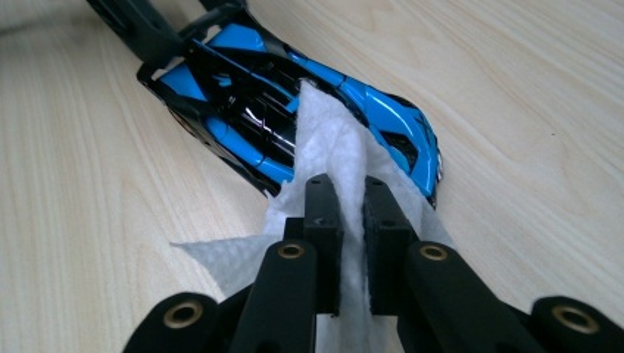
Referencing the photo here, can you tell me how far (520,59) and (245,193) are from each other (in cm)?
16.1

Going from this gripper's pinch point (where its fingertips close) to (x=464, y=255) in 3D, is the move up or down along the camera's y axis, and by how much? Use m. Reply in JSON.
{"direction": "down", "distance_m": 0.024}

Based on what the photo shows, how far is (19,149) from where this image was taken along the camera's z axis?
18.7cm

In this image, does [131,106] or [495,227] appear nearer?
[495,227]

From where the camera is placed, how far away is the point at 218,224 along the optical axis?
0.146 m

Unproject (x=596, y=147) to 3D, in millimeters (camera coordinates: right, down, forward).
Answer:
(125, -12, 139)

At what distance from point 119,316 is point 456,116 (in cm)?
17.6

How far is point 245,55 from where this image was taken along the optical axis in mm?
158

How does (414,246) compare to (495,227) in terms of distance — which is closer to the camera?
(414,246)

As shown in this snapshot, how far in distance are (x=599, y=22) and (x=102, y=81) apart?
29.8 cm

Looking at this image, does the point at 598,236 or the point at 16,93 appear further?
the point at 16,93

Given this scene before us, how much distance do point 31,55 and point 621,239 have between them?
0.362 metres

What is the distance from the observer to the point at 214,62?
156 mm

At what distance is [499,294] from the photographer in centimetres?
11.6

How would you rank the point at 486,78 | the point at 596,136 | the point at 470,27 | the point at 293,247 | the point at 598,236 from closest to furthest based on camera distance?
the point at 293,247
the point at 598,236
the point at 596,136
the point at 486,78
the point at 470,27

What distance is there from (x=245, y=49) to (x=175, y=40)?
0.109 ft

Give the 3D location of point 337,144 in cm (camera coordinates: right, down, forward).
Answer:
(0.8, -0.9, 9.4)

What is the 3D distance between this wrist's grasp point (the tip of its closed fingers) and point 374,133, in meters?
0.039

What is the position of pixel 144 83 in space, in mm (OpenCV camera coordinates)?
(-80, -45, 153)

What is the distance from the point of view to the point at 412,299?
6.5cm

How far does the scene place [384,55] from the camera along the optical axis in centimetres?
18.5

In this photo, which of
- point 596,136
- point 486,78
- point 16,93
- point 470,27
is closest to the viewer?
point 596,136

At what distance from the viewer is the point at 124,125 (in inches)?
7.30

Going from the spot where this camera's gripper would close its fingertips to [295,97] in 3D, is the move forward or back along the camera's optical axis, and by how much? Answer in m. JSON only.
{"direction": "forward", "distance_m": 0.034}

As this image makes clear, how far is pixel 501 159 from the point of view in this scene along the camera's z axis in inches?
5.61

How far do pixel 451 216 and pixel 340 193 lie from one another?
2.67 inches

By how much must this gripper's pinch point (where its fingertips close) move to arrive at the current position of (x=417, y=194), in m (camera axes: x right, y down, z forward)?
(0.026, 0.000, -0.006)
